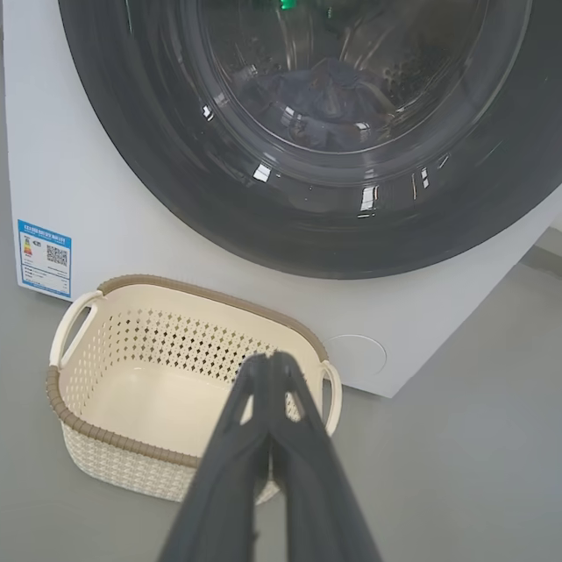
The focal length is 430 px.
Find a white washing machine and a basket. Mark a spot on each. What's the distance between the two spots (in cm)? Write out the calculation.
White washing machine: pixel (310, 147), depth ≈ 45.7 cm
Basket: pixel (143, 373), depth ≈ 57.1 cm
Offset in the image plane ≈ 34.2 cm
Depth offset = 57.1 - 45.7 = 11.4 cm
Straight-line distance = √(offset in the image plane² + depth offset²) = √(34.2² + 11.4²) = 36.0 cm
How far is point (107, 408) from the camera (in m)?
0.52
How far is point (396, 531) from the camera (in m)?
0.53
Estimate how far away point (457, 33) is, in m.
0.38
